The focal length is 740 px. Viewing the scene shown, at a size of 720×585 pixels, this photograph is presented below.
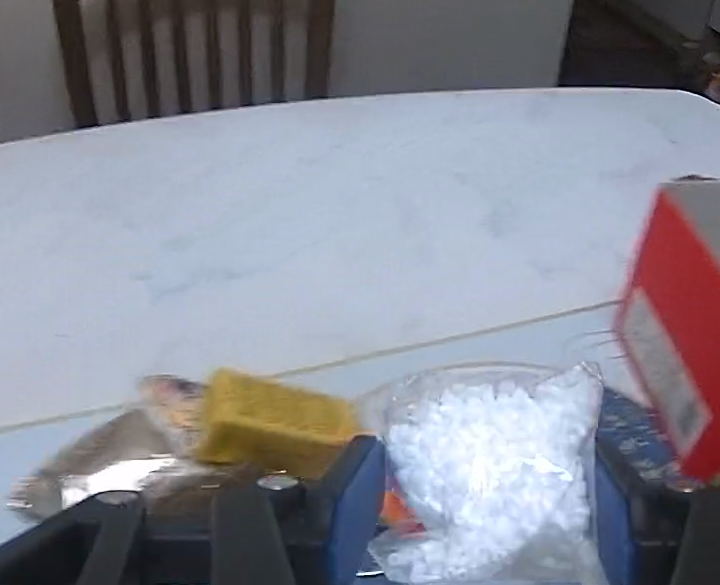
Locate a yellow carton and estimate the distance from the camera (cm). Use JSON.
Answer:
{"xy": [271, 427], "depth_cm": 32.8}

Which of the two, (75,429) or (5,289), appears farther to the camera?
(5,289)

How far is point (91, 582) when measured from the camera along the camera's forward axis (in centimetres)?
7.7

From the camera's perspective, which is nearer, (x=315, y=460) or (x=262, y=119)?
(x=315, y=460)

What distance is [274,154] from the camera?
1.903 ft

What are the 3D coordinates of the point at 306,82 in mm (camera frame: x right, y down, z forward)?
(-95, -347, 1202)

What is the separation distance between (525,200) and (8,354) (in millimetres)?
379

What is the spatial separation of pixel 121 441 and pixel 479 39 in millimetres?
1262

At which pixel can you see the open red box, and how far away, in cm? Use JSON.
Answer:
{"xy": [711, 368], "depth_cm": 32.7}

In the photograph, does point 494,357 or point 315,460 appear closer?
point 315,460

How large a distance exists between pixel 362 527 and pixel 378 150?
1.602 ft

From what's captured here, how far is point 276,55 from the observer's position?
117.6 centimetres

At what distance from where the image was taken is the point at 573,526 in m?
0.141

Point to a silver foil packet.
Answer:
(107, 476)

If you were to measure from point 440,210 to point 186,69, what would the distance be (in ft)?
2.537

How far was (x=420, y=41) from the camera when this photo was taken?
1.365 metres

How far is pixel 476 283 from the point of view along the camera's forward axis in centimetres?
47.5

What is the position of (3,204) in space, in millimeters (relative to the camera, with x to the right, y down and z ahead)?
(-280, -65, 525)

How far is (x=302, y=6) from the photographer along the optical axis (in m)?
1.146

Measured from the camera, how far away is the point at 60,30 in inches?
39.19
